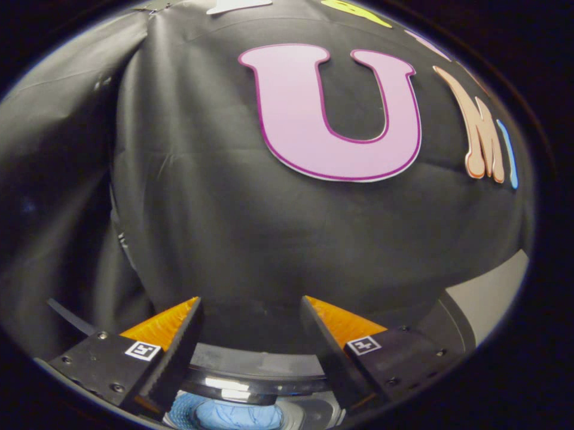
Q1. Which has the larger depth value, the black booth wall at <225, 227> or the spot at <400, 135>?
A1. black booth wall at <225, 227>

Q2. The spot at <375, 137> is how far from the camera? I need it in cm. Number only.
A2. 21.7

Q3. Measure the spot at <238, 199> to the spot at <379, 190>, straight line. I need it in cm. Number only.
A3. 19.4

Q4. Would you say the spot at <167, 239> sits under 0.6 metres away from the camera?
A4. yes

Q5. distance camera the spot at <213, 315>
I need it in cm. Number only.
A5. 30.0

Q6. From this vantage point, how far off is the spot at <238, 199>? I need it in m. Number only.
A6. 0.263

